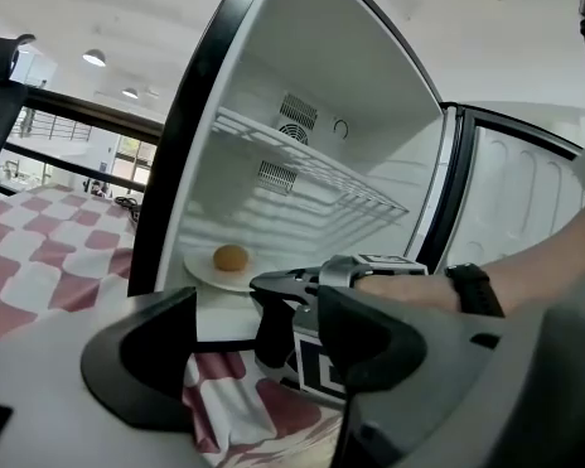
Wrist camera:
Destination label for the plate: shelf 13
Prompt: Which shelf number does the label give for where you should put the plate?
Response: Shelf 13

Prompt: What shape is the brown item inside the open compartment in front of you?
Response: It is rounded, roughly like an egg.

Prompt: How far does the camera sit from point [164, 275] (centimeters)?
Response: About 13.0 cm.

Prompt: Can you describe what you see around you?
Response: An open fridge-like compartment with a white interior and a wire shelf is in front of me, with a rounded brown item on a white plate inside. A person's arm with a dark wristband reaches in from the right, by a hand-held device with black-and-white markers. A red and white checkered cloth is visible to the left and below.

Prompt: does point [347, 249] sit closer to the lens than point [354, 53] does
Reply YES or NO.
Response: NO.

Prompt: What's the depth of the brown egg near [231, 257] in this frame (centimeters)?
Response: About 28.5 cm.

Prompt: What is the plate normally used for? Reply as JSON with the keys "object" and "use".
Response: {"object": "plate", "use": "holding or serving food"}

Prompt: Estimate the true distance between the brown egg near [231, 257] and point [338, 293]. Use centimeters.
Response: About 23.1 cm.

